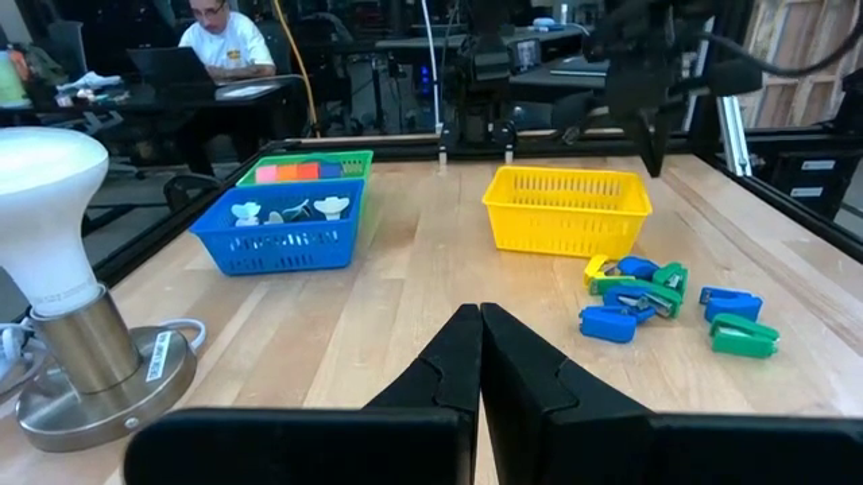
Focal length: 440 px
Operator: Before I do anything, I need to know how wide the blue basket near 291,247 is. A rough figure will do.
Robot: 0.15 meters
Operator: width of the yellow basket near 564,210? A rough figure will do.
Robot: 0.14 meters
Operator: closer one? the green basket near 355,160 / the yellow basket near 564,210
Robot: the yellow basket
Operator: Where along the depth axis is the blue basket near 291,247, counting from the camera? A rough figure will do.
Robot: 0.41 meters
